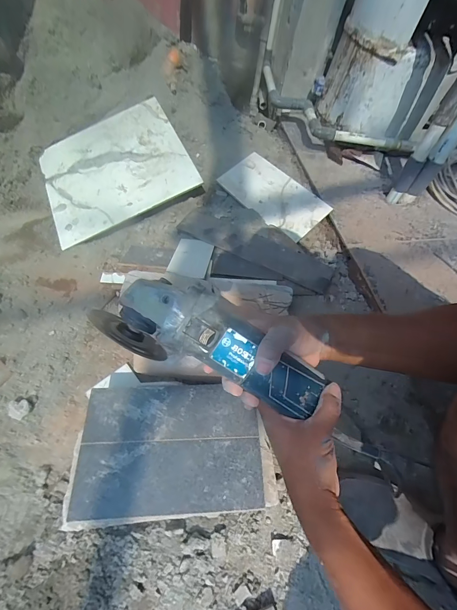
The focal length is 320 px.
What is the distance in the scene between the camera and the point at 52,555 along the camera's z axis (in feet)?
1.524

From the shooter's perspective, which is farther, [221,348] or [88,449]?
[88,449]

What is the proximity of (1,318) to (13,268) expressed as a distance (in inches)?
5.81

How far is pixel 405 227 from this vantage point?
0.825m

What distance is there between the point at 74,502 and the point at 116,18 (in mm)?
1320

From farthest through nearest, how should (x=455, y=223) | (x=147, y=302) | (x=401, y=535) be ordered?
(x=455, y=223)
(x=401, y=535)
(x=147, y=302)

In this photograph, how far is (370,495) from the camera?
0.479m

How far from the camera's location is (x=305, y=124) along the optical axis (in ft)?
3.460

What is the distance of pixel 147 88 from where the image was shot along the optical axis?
103.4cm

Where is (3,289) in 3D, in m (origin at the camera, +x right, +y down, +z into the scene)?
(-0.530, -0.036, 0.744)

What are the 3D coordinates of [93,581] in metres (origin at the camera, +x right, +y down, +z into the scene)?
(-0.194, 0.397, 0.454)

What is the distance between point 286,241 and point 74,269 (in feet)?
1.736

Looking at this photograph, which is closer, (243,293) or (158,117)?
(243,293)

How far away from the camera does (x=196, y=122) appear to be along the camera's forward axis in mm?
1003

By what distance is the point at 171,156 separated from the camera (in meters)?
0.883

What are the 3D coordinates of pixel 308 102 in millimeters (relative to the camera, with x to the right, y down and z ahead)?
(261, -658, 1026)

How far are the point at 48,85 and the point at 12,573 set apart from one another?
1.246m

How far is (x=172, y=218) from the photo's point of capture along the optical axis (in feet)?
2.823

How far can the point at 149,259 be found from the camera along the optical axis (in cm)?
78.2

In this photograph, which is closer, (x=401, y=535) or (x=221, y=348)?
(x=221, y=348)

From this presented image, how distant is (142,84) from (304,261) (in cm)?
82.7

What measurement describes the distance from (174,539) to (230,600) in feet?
0.365

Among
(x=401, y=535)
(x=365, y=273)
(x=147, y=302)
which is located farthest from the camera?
(x=365, y=273)
